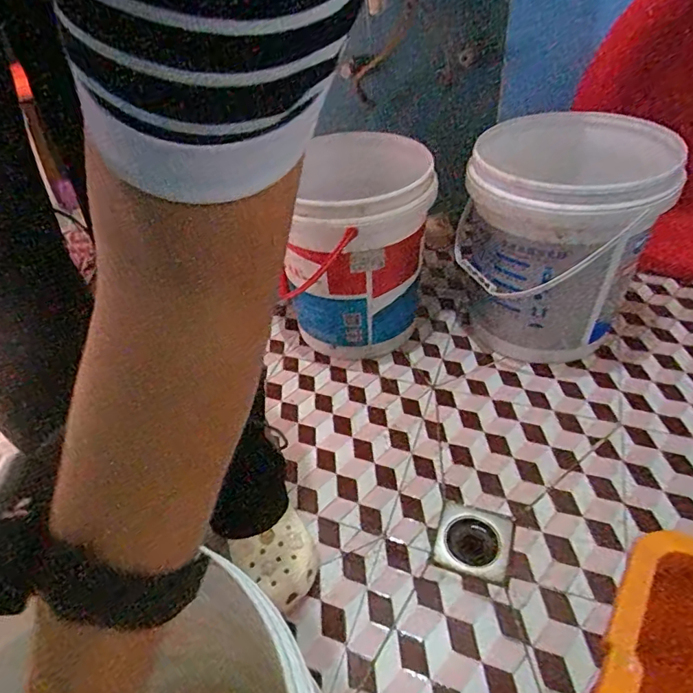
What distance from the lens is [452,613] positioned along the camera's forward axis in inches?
23.93

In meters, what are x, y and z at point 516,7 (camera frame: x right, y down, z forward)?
(0.240, -0.479, 0.717)

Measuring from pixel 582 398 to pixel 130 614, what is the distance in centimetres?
82.8

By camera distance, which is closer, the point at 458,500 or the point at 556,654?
the point at 556,654

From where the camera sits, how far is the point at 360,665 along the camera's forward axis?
56.6cm

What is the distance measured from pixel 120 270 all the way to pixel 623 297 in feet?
3.452

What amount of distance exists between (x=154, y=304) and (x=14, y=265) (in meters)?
0.273

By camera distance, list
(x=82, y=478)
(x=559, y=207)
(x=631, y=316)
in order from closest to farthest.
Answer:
(x=82, y=478) → (x=559, y=207) → (x=631, y=316)

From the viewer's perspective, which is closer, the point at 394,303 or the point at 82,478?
the point at 82,478

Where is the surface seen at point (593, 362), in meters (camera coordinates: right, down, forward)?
(0.433, 0.028, 0.882)

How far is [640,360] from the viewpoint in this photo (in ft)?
2.958

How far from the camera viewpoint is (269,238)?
0.648 feet

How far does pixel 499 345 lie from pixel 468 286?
0.551 feet

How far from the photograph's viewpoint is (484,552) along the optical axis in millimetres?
668

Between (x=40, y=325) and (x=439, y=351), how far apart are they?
711 mm

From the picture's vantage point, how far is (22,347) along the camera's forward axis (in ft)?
1.358

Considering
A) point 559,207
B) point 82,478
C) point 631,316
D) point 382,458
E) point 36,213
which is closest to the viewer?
point 82,478

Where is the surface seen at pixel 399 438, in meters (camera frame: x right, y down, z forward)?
(0.088, 0.153, 0.823)

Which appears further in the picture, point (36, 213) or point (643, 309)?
point (643, 309)

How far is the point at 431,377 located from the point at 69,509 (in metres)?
0.765

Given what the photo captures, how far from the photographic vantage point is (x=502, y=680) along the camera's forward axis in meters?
0.549

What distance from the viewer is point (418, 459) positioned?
0.783 meters

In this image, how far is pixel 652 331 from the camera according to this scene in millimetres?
988
